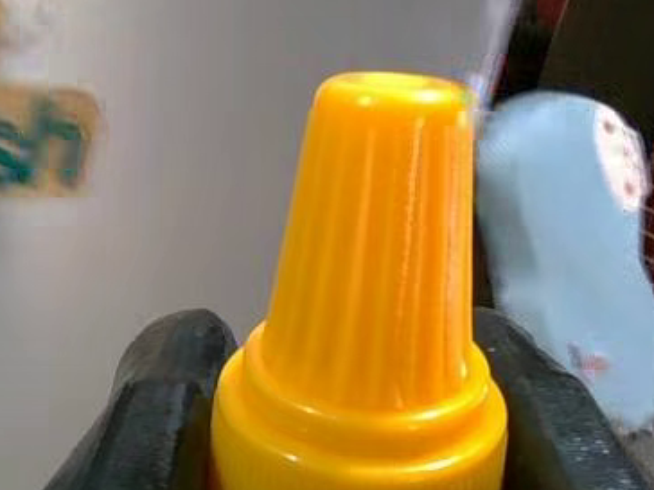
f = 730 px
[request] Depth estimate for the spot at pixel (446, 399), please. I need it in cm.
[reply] 6.5 cm.
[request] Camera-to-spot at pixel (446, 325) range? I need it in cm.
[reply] 6.5 cm.
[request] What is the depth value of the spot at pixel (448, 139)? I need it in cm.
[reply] 6.4 cm.
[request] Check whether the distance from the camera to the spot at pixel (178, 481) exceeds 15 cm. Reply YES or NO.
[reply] NO.
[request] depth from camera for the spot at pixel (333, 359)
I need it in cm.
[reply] 6.3 cm.
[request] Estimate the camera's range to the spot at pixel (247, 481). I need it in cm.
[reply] 6.6 cm.
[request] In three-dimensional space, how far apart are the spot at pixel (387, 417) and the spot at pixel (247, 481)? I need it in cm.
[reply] 1.5 cm.
